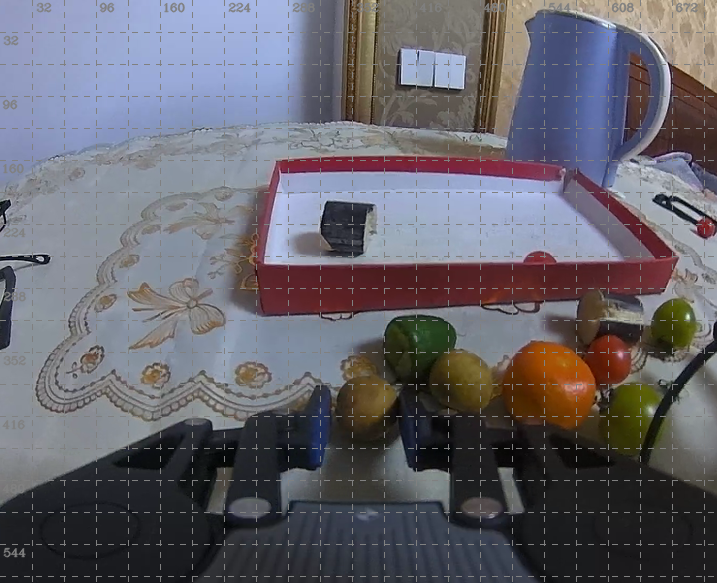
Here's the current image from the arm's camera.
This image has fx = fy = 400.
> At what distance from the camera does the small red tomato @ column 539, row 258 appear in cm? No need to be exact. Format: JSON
{"result_cm": 24}
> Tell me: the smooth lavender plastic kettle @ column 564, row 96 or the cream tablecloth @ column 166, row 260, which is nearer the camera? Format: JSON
{"result": "cream tablecloth"}
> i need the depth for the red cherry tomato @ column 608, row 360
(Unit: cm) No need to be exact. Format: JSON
{"result_cm": 18}
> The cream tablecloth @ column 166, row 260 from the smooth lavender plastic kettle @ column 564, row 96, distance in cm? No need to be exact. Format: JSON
{"result_cm": 44}
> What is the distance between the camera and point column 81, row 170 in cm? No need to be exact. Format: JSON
{"result_cm": 47}
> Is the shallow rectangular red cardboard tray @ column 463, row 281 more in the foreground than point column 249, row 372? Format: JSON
{"result": false}
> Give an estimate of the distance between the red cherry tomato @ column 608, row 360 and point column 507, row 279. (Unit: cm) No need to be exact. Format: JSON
{"result_cm": 8}
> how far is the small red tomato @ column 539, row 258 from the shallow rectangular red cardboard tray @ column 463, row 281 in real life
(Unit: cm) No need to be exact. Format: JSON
{"result_cm": 6}
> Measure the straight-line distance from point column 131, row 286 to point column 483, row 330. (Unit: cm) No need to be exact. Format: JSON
{"result_cm": 23}
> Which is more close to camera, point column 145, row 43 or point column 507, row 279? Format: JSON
{"result": "point column 507, row 279"}
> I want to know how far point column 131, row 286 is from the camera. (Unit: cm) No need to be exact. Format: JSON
{"result_cm": 24}
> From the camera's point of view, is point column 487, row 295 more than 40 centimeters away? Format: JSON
{"result": false}
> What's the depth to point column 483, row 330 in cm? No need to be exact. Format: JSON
{"result_cm": 22}
